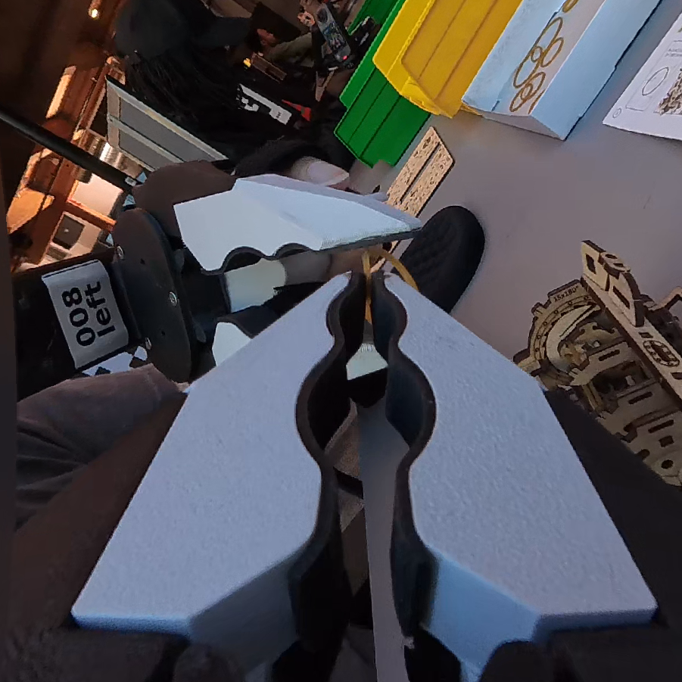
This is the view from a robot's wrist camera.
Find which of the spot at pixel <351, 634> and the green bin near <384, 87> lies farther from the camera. The green bin near <384, 87>
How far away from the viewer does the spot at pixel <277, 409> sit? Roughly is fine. About 9 centimeters
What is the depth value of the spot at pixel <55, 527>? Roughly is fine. About 8 centimeters
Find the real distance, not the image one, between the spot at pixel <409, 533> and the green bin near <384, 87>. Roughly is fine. About 82 centimeters
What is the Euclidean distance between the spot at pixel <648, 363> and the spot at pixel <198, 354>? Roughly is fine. About 16 centimeters
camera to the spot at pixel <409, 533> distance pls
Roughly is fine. About 7 centimeters
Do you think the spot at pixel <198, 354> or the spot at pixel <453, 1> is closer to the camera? The spot at pixel <198, 354>
